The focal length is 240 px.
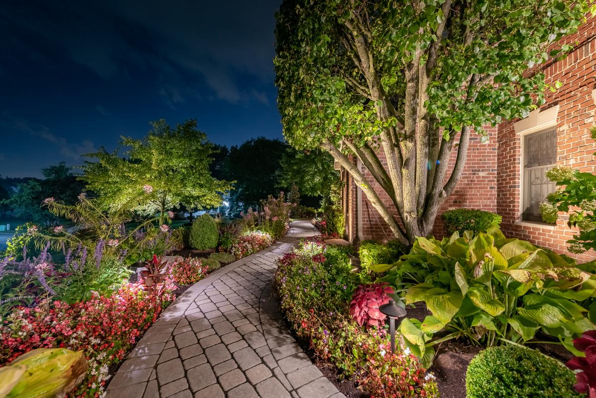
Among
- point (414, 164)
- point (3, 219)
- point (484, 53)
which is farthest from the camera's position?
point (3, 219)

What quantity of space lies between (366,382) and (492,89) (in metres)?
3.40

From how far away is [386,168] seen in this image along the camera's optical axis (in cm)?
580

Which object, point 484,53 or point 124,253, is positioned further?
point 124,253

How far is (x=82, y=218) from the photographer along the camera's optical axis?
4629mm

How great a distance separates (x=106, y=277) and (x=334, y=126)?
4146 mm

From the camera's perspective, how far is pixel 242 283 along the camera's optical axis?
4.96 meters

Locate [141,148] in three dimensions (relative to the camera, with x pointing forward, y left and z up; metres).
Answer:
(8.99, 5.92, 1.92)

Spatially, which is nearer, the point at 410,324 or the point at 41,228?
the point at 410,324

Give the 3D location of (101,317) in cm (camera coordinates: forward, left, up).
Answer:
(288, 239, -143)

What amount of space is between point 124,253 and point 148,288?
4.07ft

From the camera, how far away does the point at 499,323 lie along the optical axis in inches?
95.2

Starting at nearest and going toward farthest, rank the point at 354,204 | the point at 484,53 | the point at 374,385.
the point at 374,385 → the point at 484,53 → the point at 354,204

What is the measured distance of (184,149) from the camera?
32.2ft

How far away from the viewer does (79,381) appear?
1.81m

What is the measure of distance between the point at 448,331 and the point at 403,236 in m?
1.64

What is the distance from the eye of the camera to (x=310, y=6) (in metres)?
3.28

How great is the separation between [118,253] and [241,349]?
3.06m

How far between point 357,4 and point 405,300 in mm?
3797

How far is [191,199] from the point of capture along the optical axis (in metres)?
10.3

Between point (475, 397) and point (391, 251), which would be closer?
point (475, 397)

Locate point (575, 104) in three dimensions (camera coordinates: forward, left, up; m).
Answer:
(3.64, -4.26, 1.46)

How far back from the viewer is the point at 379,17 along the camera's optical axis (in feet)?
11.7
